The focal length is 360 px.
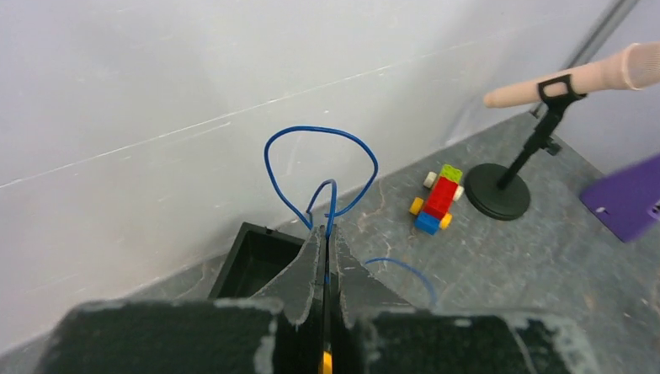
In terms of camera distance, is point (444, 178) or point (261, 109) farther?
point (444, 178)

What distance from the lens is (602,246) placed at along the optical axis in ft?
1.965

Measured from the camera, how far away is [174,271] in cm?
47.7

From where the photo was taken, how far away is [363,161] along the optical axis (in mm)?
548

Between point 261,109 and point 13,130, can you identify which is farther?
point 261,109

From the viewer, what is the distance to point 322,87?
1.223 ft

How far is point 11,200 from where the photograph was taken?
0.272 metres

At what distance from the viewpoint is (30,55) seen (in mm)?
210

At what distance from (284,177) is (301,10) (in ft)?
0.712

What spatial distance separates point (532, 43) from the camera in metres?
0.566

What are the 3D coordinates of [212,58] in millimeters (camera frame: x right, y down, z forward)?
(-90, -98, 278)

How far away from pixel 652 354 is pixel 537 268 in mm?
179

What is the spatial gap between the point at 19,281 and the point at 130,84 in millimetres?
236

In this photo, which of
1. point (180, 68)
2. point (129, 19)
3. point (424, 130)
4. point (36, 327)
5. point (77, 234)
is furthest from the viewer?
point (424, 130)

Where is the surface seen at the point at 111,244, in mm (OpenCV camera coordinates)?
(-225, 59, 372)

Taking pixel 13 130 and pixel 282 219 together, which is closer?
pixel 13 130

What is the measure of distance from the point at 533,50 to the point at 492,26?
17.3cm

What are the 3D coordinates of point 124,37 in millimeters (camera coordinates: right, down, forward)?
(-131, -96, 231)

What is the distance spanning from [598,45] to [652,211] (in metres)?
0.319

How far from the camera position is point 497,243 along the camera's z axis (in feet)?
1.879

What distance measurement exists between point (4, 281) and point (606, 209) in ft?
2.724

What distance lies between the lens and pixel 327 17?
30.9 centimetres

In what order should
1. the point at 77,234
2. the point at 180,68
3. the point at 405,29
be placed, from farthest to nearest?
the point at 405,29 → the point at 77,234 → the point at 180,68
